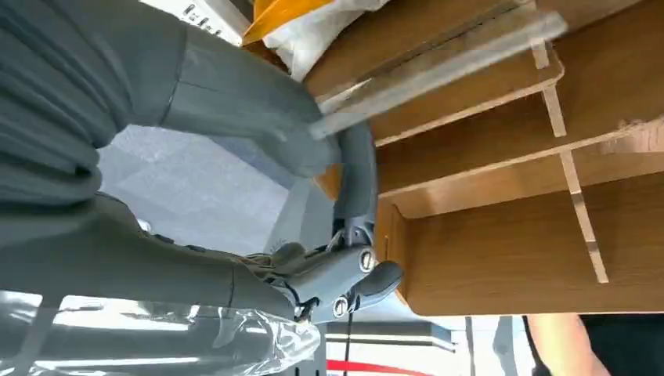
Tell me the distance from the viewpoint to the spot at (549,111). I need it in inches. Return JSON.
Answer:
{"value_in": 4.9}
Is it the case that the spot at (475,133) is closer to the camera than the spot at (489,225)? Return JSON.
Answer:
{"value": true}
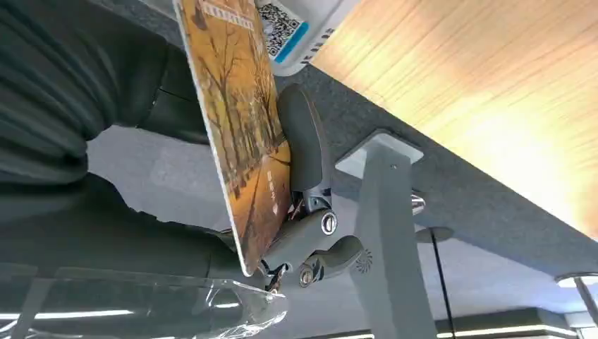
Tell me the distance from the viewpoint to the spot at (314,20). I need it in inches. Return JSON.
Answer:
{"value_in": 4.7}
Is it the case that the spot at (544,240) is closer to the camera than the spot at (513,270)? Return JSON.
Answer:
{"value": true}
